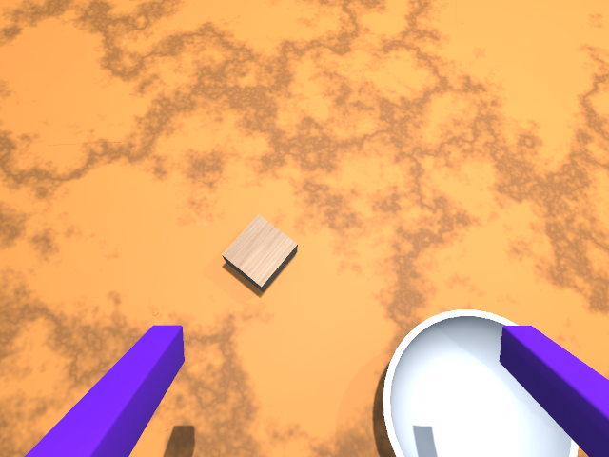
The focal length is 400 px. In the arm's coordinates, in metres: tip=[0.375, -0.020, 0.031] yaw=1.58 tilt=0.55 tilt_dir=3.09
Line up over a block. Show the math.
Block: at (260, 252)
Going straight down, the gripper lands at: (316, 360)
Offset right in the picture: about -0.029 m
Offset up in the picture: about 0.052 m
Picture right, in the arm's axes = (cos(yaw), sin(yaw)) = (cos(1.58), sin(1.58)) = (-0.009, 1.000)
Picture up, in the arm's axes = (-sin(yaw), cos(yaw)) = (-1.000, -0.009)
Move = offset right * picture right + offset up * picture up = -0.029 * (-0.009, 1.000) + 0.052 * (-1.000, -0.009) = (-0.052, -0.029) m
New position = tip + move = (0.375, -0.020) + (-0.052, -0.029) = (0.323, -0.049) m
Distance to move = sqrt((-0.052)^2 + (-0.029)^2) = 0.060 m
Lined up already (within 0.02 m)? 0.060 >= 0.02, so no
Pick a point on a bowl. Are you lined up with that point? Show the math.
Bowl: at (463, 395)
Going straight down, the gripper lands at: (316, 360)
Offset right in the picture: about 0.072 m
Offset up in the picture: about -0.017 m
Picture right, in the arm's axes = (cos(yaw), sin(yaw)) = (cos(1.58), sin(1.58)) = (-0.009, 1.000)
Picture up, in the arm's axes = (-sin(yaw), cos(yaw)) = (-1.000, -0.009)
Move = offset right * picture right + offset up * picture up = 0.072 * (-0.009, 1.000) + (-0.017) * (-1.000, -0.009) = (0.016, 0.072) m
New position = tip + move = (0.375, -0.020) + (0.016, 0.072) = (0.391, 0.052) m
Distance to move = sqrt(0.016^2 + 0.072^2) = 0.074 m
Lined up (within 0.02 m)? 0.074 >= 0.02, so no
